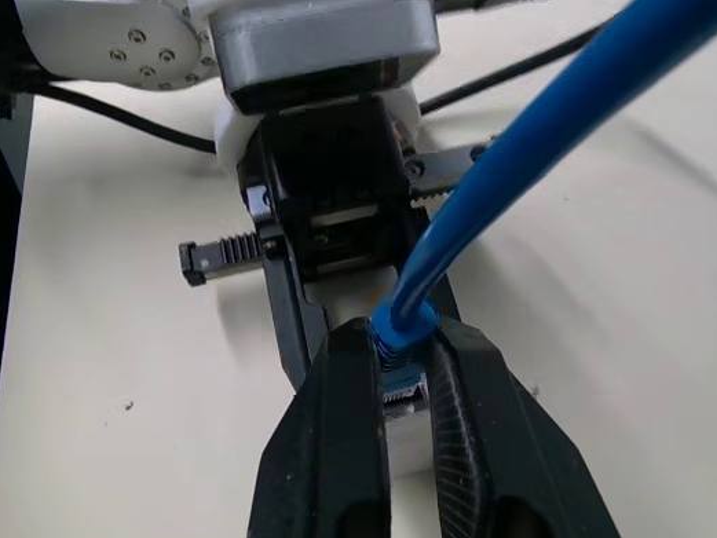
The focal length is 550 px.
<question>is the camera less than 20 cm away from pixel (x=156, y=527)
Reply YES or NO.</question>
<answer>YES.</answer>
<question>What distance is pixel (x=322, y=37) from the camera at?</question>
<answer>~9.1 cm.</answer>
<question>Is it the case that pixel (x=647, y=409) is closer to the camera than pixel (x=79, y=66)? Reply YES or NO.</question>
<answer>YES.</answer>
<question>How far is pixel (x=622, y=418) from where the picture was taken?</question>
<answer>~16.2 cm.</answer>
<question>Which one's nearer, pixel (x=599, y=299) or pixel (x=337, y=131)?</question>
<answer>Pixel (x=337, y=131).</answer>
